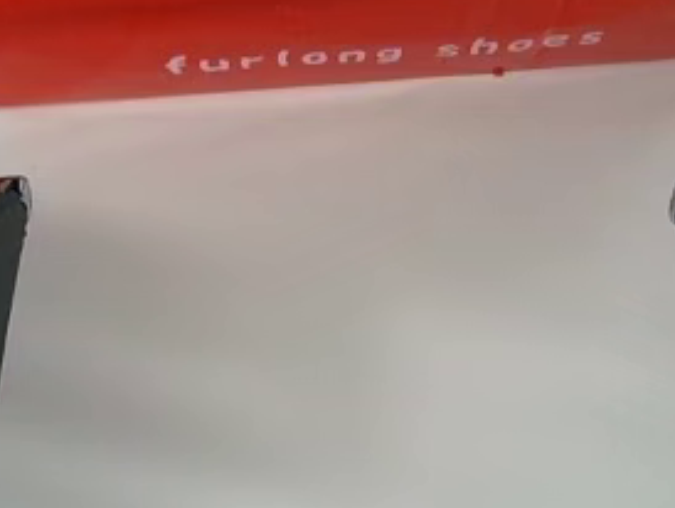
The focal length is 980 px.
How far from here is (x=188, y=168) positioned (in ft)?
0.758

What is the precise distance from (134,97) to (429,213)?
0.077m

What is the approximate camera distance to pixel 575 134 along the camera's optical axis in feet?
0.777

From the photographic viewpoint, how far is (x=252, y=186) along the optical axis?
0.754 feet

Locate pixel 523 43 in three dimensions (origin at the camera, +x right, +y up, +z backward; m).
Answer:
(0.043, 0.049, -0.224)

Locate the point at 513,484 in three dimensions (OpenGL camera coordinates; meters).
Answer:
(0.036, -0.047, -0.208)

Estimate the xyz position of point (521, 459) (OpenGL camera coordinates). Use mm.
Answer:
(38, -42, -210)

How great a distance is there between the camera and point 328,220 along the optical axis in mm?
228

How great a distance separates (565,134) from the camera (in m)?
0.237

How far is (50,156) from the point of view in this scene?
231mm

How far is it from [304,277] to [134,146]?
52 millimetres

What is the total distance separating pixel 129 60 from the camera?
0.215 m

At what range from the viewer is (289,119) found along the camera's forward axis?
235 millimetres

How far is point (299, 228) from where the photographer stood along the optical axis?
0.745 ft
